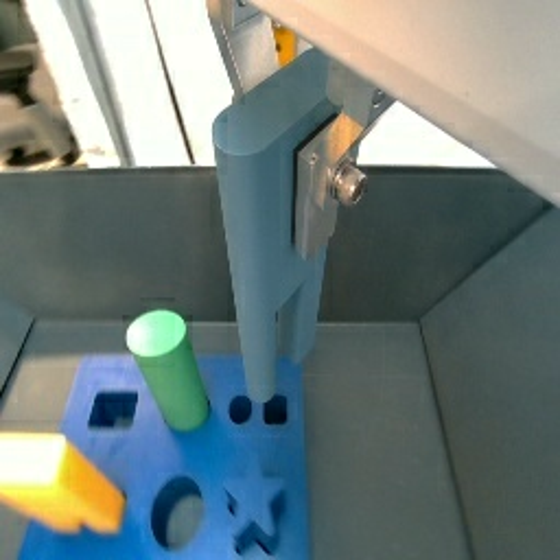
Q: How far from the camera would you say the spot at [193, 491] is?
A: Estimated at 0.31 m.
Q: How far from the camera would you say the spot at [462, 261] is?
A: Estimated at 0.38 m.
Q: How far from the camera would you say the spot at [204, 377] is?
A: Estimated at 0.34 m.
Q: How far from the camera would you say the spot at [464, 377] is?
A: Estimated at 0.35 m.
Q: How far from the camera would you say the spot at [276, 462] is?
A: Estimated at 0.30 m.
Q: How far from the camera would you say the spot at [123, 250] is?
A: Estimated at 0.38 m.
